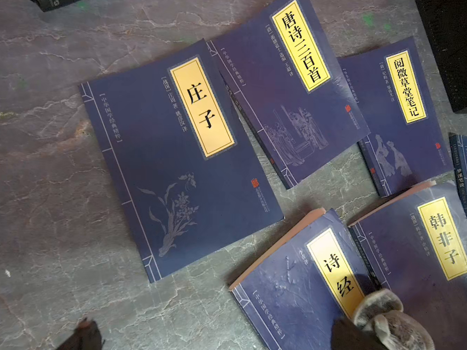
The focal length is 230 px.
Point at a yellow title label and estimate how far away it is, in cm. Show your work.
Location: (204, 113)
Endpoints: (183, 63), (220, 150)
Size in pixels = √((220 − 183)² + (150 − 63)²) = 95 px
True size ≈ 9.3 cm
Depth = focal length × true size / size in pixels = 230 × 9.3 / 95 = 22.5 cm
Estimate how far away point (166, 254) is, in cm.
20.7
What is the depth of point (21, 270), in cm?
18.7
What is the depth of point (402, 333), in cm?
20.4
